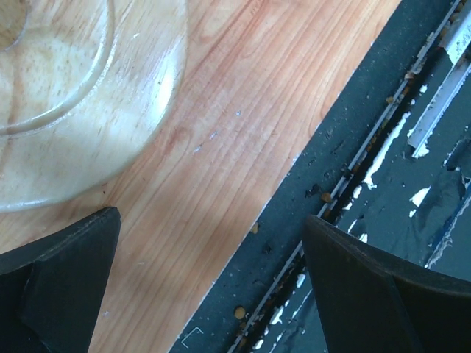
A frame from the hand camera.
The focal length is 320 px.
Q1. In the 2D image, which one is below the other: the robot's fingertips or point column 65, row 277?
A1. point column 65, row 277

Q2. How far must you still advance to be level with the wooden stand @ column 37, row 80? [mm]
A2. 25

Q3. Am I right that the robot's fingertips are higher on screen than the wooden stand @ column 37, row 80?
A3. no

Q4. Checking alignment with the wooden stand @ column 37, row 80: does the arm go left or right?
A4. left

